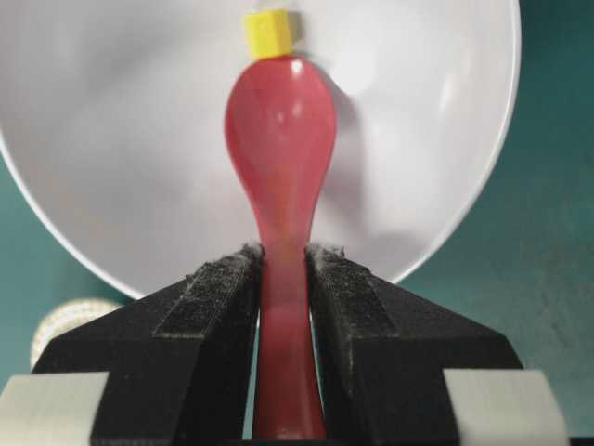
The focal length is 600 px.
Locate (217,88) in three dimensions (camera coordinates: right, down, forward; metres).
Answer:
(-0.028, -0.052, 0.221)

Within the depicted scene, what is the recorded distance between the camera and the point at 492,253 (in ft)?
0.783

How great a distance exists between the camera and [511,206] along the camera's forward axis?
0.760 feet

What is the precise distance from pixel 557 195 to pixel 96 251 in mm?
167

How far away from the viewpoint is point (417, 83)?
0.196 meters

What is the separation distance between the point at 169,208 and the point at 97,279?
0.082 meters

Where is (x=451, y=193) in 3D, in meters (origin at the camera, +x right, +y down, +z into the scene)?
(0.046, -0.011, 0.174)

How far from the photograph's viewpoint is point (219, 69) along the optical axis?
0.219 meters

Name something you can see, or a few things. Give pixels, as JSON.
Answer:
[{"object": "spoon", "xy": [279, 122]}]

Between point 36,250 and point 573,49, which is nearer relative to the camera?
point 573,49

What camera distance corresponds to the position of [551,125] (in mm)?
220

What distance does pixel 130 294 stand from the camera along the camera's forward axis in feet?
0.621

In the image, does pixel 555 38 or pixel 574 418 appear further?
pixel 574 418

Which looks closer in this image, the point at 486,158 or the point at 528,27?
the point at 486,158

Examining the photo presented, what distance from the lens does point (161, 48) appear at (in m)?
0.215

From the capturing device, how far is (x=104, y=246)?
0.634 feet
